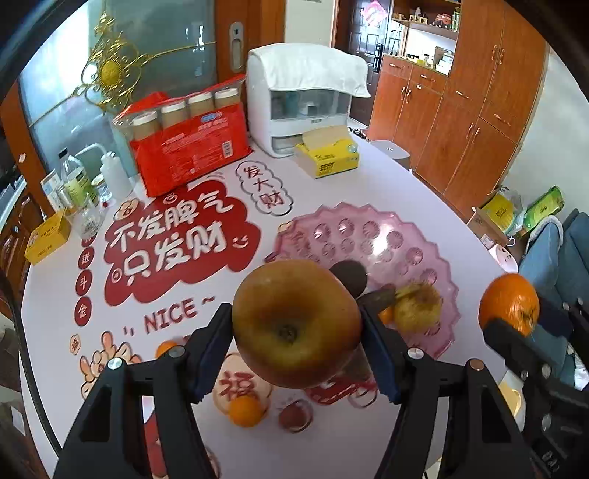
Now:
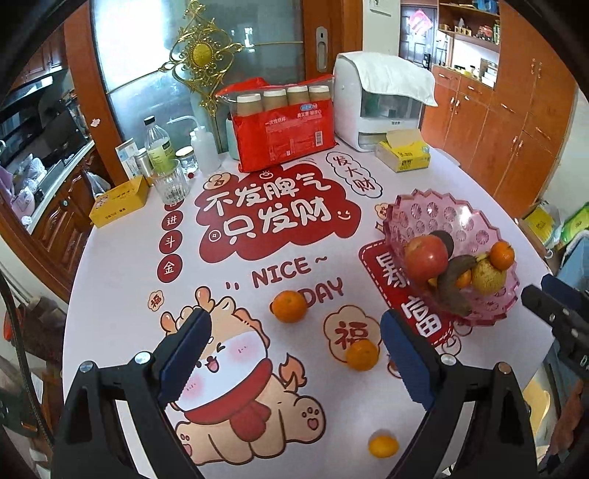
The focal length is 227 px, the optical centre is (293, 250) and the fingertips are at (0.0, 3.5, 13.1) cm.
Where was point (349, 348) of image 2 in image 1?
[234, 401]
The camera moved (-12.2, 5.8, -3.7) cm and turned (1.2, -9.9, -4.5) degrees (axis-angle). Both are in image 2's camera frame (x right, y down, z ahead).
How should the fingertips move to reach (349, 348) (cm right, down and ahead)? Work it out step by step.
Same point in image 1: (234, 401)
Lens distortion: too large to triangulate
Depth by eye ≈ 25.6 cm
Right of the camera ≈ 7.0 cm
Down from the camera ≈ 12.2 cm
Offset = (right, down, depth) − fingertips = (7.0, 12.2, 25.6) − (0.0, 3.5, 13.1) = (7.0, 8.7, 12.5) cm
Between the fingers? no
